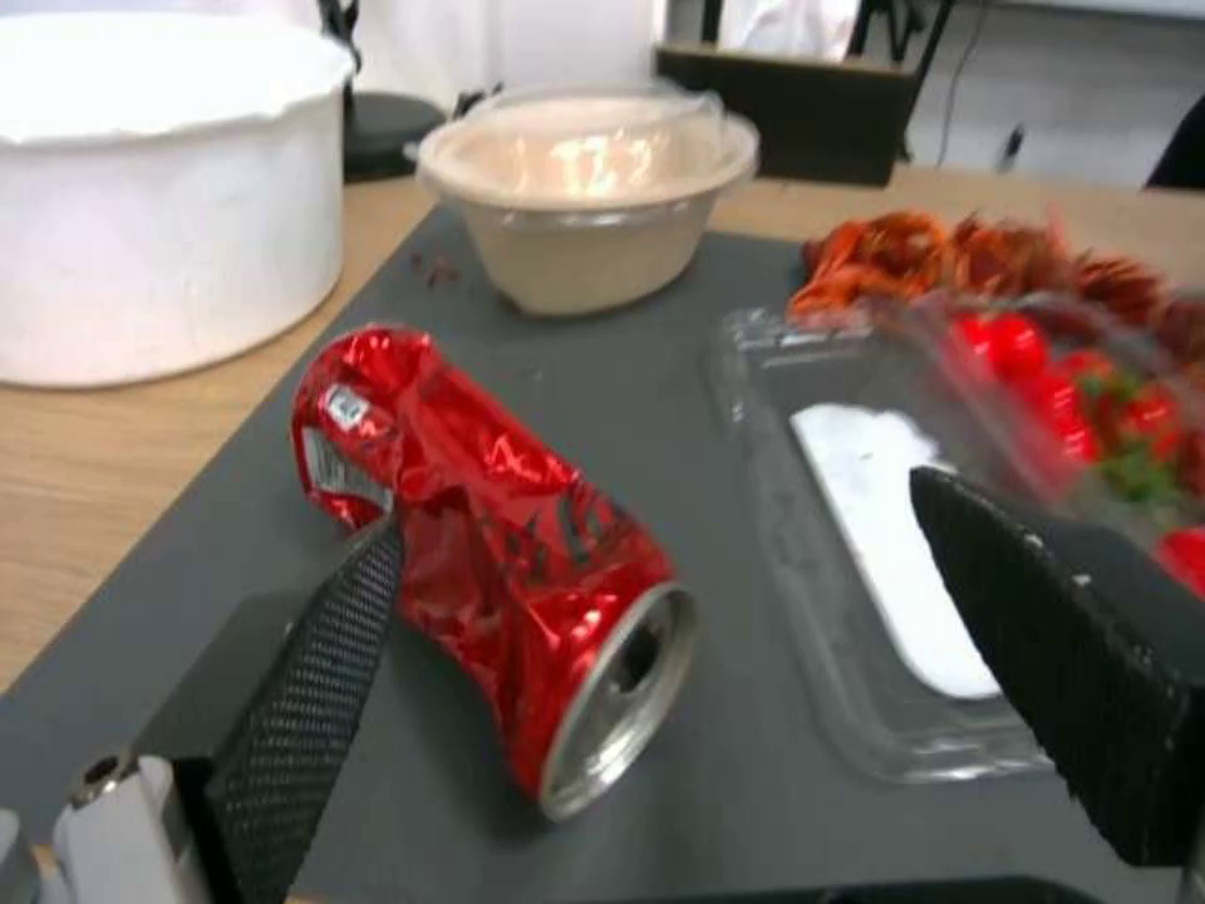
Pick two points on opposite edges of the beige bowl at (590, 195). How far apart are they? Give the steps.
Actual span ≈ 12.9 cm
Endpoints: (585, 91), (596, 311)
Span in the image = √((596 − 585)² + (311 − 91)²) = 220 px
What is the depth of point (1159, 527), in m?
0.208
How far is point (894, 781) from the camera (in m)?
0.161
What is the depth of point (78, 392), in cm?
27.0
